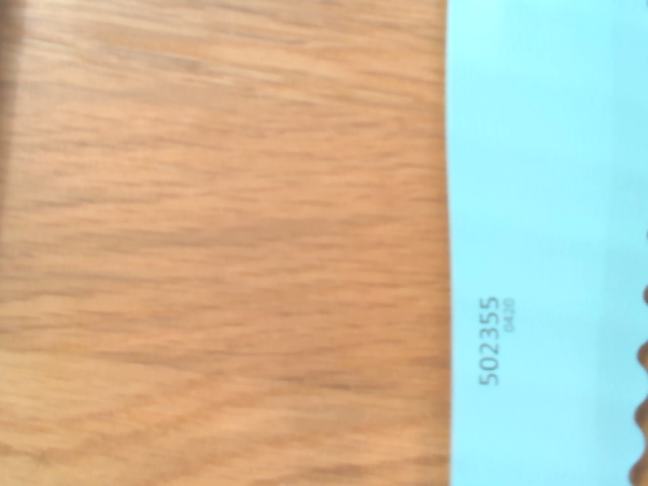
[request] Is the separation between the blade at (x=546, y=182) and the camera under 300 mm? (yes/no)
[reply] yes
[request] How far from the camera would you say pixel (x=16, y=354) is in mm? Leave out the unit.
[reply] 150
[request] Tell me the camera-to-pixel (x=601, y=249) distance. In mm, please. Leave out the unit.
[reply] 154
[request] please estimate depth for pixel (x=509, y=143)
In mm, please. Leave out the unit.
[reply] 153
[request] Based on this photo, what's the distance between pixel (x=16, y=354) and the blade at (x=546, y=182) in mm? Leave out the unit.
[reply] 103
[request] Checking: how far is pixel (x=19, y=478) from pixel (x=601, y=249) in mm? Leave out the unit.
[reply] 115
